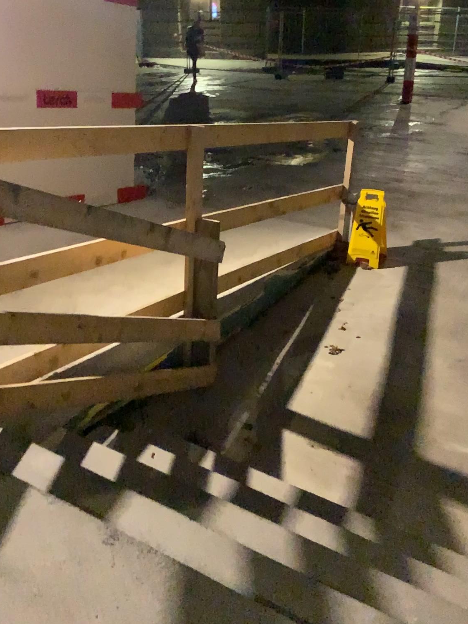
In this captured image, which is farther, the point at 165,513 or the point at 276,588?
the point at 165,513

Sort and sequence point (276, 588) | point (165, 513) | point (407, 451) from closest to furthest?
point (276, 588) < point (165, 513) < point (407, 451)

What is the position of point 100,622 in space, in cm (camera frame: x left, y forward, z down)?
(32, 158, 73)

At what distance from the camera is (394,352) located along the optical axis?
172 inches

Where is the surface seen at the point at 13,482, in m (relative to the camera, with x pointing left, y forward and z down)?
(0.68, 2.04, 0.52)

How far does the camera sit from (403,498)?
314cm

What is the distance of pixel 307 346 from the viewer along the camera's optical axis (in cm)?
445

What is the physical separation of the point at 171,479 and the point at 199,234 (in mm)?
1482

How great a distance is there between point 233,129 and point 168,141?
0.81 m

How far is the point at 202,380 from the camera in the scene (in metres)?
3.85

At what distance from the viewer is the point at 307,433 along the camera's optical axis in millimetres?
3617

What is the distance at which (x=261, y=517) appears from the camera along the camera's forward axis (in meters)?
2.45

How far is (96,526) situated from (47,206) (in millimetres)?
1219

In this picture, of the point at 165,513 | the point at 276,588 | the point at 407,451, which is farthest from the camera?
the point at 407,451

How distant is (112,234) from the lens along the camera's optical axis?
285cm

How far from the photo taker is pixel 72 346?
2924 mm

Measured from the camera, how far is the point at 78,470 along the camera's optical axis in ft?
7.73

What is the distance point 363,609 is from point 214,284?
2623mm

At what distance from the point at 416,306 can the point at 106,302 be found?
2333 millimetres

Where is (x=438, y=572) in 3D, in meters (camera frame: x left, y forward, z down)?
(-0.73, 2.39, 0.93)

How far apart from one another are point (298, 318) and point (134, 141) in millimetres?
2101

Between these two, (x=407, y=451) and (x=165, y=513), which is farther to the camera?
(x=407, y=451)
